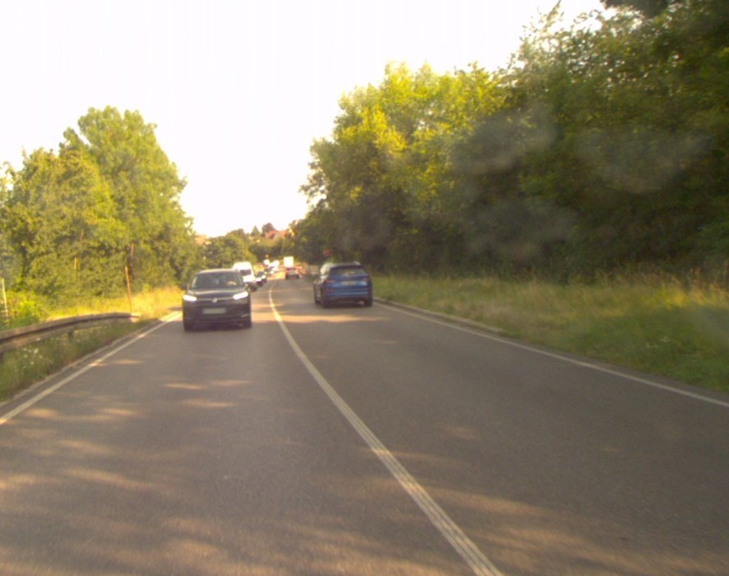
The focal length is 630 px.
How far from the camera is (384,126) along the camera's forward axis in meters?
42.2

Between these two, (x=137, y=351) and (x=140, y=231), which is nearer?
(x=137, y=351)

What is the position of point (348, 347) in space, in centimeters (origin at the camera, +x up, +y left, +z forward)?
(-122, 50, 1330)

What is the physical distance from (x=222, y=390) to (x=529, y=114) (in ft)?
93.8

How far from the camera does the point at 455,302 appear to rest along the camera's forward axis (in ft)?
69.1

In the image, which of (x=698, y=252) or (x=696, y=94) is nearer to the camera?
(x=696, y=94)

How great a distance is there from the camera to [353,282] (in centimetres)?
2129

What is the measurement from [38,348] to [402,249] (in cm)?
4779

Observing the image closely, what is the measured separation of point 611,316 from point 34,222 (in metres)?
26.1

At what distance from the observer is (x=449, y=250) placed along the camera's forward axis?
46562mm

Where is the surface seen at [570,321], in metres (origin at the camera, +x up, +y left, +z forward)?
(-0.71, -4.10, 14.95)

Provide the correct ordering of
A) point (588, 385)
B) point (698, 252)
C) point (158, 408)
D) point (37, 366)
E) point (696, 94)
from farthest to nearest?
point (698, 252)
point (696, 94)
point (588, 385)
point (37, 366)
point (158, 408)

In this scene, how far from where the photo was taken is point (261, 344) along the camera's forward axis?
13806 millimetres

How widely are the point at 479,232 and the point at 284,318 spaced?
23606 millimetres

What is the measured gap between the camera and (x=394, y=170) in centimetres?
4309

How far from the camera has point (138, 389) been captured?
28.1ft

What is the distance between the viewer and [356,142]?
43520 millimetres

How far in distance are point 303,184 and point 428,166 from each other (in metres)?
30.3

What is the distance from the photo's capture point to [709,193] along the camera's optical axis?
84.6ft

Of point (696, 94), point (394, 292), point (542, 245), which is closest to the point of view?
point (696, 94)

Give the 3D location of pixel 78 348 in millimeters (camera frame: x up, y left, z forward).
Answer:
(-1195, 5556, 11349)

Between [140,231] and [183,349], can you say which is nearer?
[183,349]

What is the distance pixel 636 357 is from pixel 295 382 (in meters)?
5.25
